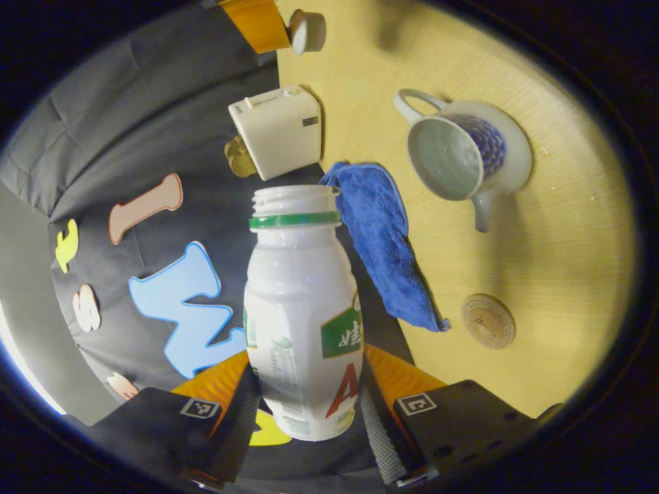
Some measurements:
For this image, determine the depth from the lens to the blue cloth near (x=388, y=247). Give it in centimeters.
Estimated at 39.1 cm.

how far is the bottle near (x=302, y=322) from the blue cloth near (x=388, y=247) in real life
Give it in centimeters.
I get 33.6 cm.

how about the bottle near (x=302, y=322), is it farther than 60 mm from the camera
yes

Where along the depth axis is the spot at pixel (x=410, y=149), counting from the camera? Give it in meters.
About 0.120 m from the camera.

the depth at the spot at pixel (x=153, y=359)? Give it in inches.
It's 15.0 in away.

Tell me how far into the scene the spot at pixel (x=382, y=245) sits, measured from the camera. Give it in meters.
Somewhere near 0.403 m.

